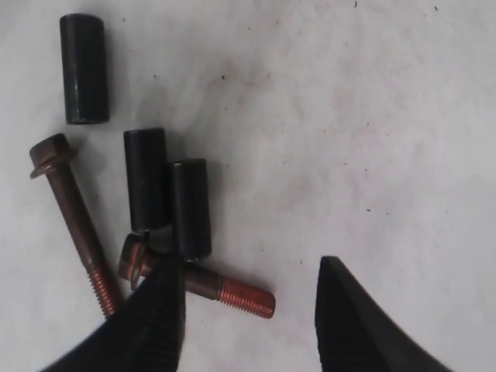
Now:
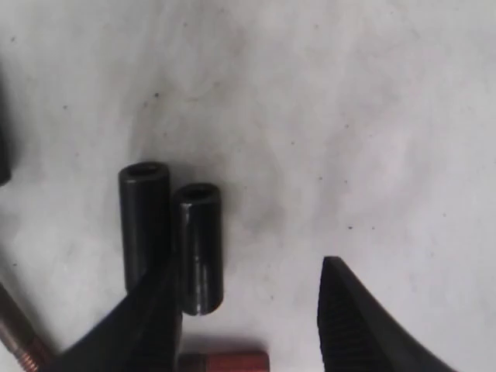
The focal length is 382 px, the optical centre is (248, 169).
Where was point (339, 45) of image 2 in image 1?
[367, 59]
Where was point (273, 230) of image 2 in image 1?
[301, 205]
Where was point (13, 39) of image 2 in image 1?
[128, 21]
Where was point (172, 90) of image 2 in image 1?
[237, 75]
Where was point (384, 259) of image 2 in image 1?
[394, 247]
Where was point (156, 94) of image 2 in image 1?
[223, 77]
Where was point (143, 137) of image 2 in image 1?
[208, 109]
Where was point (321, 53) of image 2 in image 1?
[352, 63]
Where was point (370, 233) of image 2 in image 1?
[382, 220]
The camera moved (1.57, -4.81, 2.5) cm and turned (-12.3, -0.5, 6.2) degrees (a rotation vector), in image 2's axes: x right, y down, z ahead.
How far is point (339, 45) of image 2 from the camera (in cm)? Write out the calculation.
Same point in image 1: (367, 59)
Lens distortion: small
With the camera's turn undone = (367, 59) rotated by (12.3, 0.5, -6.2) degrees = (364, -52)
Shift in y = -52 - 45 = -97 px
Pixels from centre = -52 - 169 = -221 px
Depth = (focal length · move down - pixels from centre · move ahead) / shift = (382 · (-4.81) - (-221) · 2.5) / (-97) = (-1837.42 - (-552.5)) / (-97) = -1284.92 / (-97) = 13.2 cm
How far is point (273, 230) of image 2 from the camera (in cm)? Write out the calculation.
Same point in image 1: (301, 205)
Lens distortion: small
With the camera's turn undone = (301, 205) rotated by (12.3, 0.5, -6.2) degrees = (304, 117)
Shift in y = 117 - 230 = -113 px
Pixels from centre = 117 - 169 = -52 px
Depth = (focal length · move down - pixels from centre · move ahead) / shift = (382 · (-4.81) - (-52) · 2.5) / (-113) = (-1837.42 - (-130)) / (-113) = -1707.42 / (-113) = 15.1 cm
